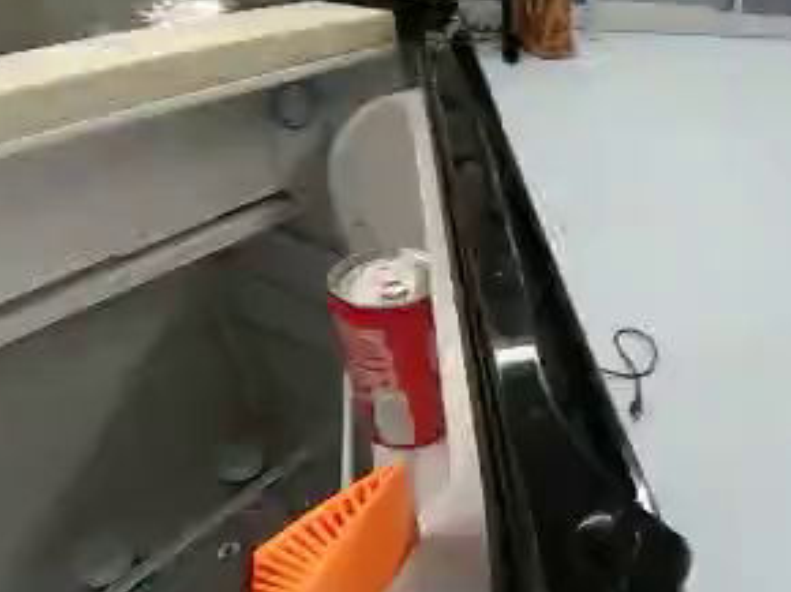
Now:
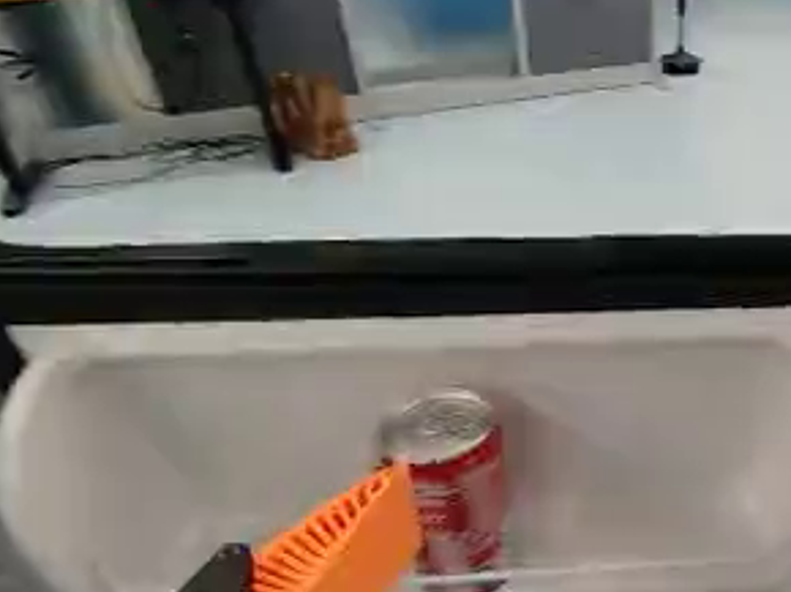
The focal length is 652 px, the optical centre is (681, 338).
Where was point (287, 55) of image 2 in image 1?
out of view
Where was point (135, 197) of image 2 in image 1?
hidden
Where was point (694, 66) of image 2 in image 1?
out of view
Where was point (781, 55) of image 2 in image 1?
out of view
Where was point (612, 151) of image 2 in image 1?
out of view
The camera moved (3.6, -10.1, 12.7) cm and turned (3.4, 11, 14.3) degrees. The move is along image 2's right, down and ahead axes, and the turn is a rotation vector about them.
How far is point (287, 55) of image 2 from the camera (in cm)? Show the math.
Match in image 1: out of view, so can't triangulate
Depth ~ 298.7 cm
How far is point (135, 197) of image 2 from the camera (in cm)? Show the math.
Match in image 1: hidden, so can't triangulate
Depth ~ 245.9 cm
